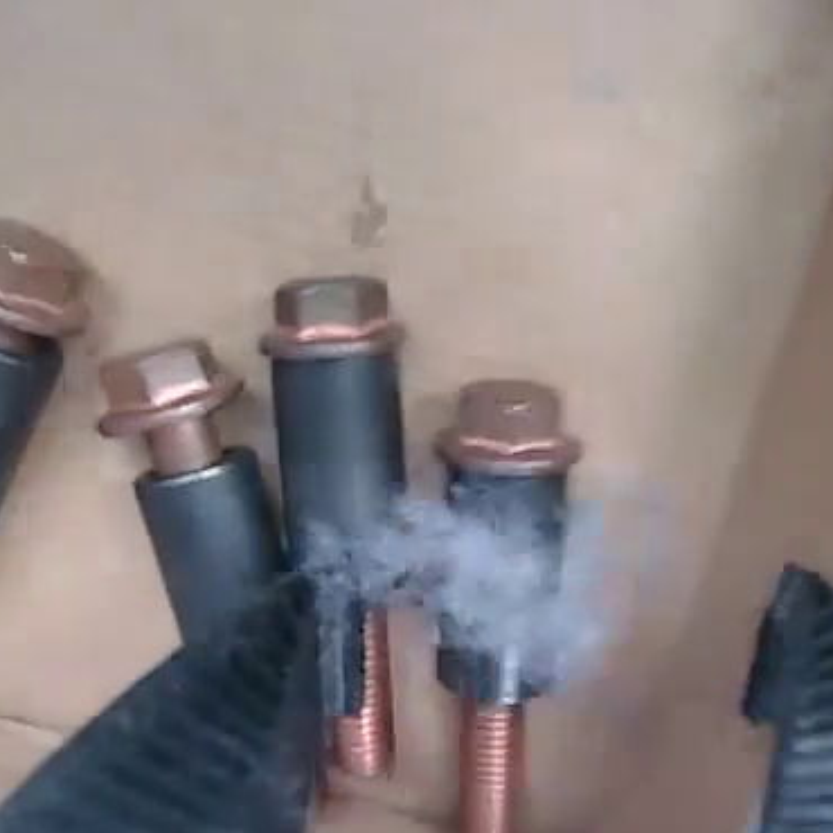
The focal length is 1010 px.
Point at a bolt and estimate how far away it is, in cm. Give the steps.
Pixel: (165, 392)
Opposite edges: (99, 429), (236, 392)
Span in pixels = √((236 − 99)² + (429 − 392)²) = 142 px
True span ≈ 1.9 cm
Depth = focal length × true span ÷ span in pixels = 1010 × 1.9 ÷ 142 = 13.5 cm
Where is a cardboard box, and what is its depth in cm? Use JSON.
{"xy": [685, 142], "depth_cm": 14.5}
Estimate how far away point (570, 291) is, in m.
0.150
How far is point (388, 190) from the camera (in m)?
0.147
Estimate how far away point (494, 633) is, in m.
0.152
